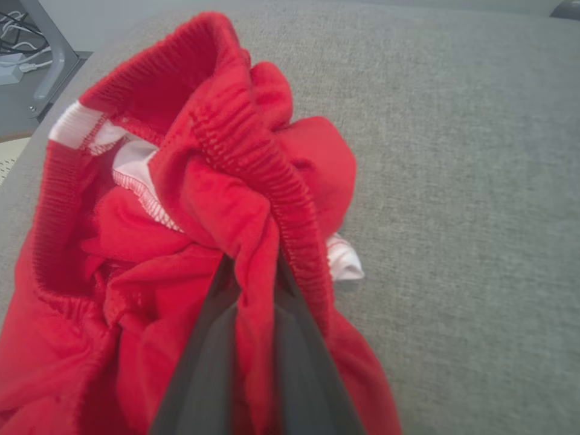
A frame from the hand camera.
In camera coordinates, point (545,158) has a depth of 14.3 centimetres.
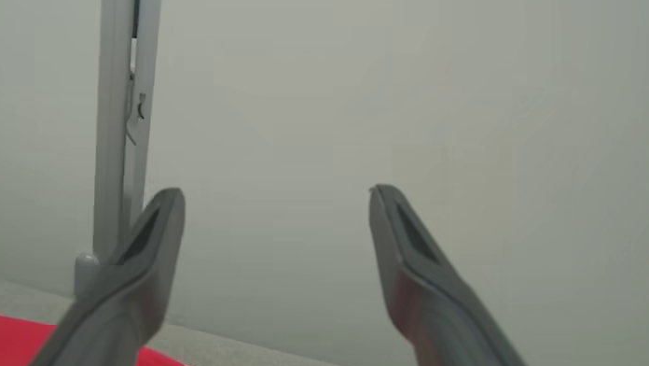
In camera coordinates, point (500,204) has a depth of 57.8 centimetres.
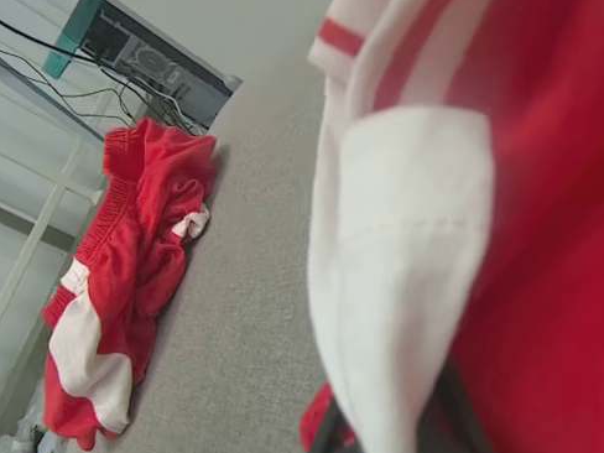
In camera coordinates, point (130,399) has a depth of 39.8 centimetres.
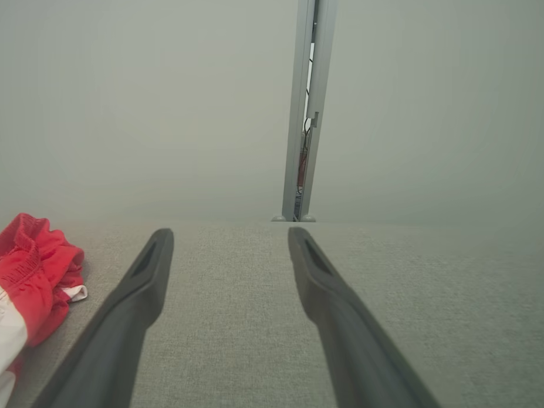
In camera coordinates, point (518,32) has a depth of 61.4 centimetres.
